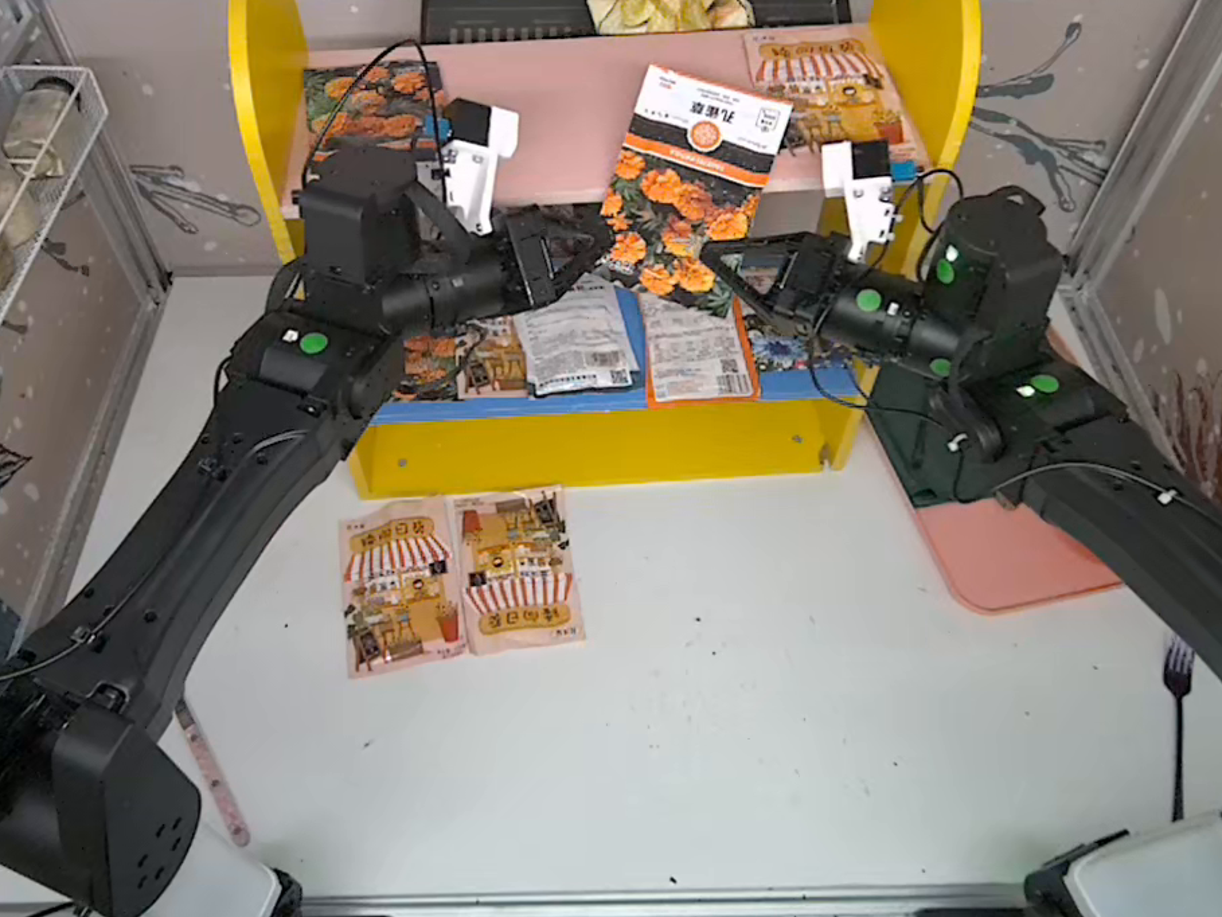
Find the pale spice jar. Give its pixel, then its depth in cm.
(39, 140), 85.0 cm
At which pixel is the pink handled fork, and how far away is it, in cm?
(237, 831), 81.3 cm
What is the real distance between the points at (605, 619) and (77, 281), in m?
0.720
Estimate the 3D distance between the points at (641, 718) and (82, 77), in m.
0.781
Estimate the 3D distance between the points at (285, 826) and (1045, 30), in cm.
109.1
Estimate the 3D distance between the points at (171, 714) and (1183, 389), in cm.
108.9
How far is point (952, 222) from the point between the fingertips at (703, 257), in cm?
18.5
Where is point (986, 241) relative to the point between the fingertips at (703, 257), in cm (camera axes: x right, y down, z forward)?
14.5, 0.4, -14.3
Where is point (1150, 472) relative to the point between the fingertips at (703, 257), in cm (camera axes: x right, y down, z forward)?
21.8, 13.4, -18.2
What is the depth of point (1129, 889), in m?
0.601
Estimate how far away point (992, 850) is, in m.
0.816
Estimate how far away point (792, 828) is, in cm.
82.1
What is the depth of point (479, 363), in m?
0.945
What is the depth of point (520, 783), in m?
0.825
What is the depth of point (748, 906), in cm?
78.0
